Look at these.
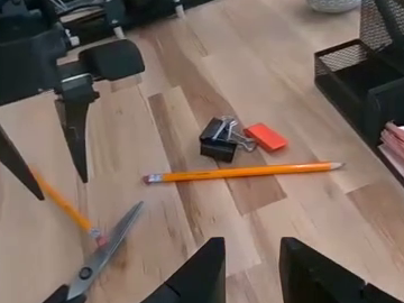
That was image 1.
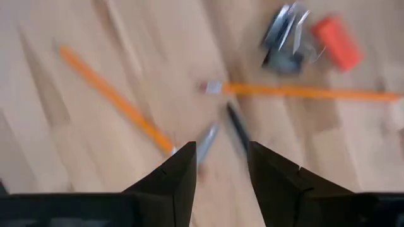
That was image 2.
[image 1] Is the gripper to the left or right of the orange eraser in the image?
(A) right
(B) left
(B)
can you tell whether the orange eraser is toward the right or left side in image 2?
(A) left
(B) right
(B)
